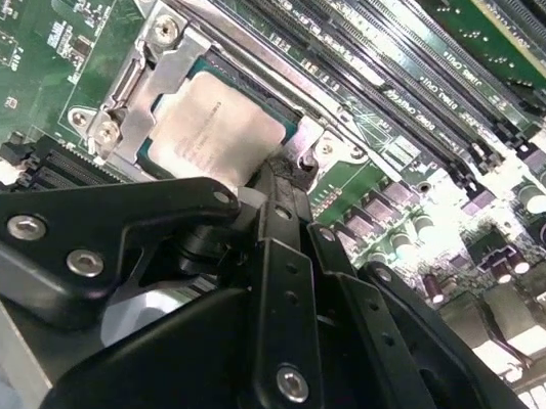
Q: How far does the camera sit from the thin metal lever near (282, 88)? (in centimetres) Return JSON.
A: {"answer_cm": 14.3}
Q: Find the distance between the point at (82, 354) and the camera. (in centimetres) Return JSON.
A: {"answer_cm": 6.4}
Q: Kindly provide the distance between the thin metal lever near (282, 88) and the grey-metal cpu cover near (135, 77). (in centimetres) Return JSON.
A: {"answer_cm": 5.1}
Q: More than 6.6 centimetres between the camera and the point at (509, 3)? Return JSON.
A: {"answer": true}
Q: Which sits closer to the camera, the point at (131, 389) or the grey-metal cpu cover near (135, 77), in this frame? Return JSON.
A: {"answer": "point at (131, 389)"}
Q: How far away does the point at (500, 235) sit from the point where this was shot? (in centimetres) Return JSON.
A: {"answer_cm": 17.2}
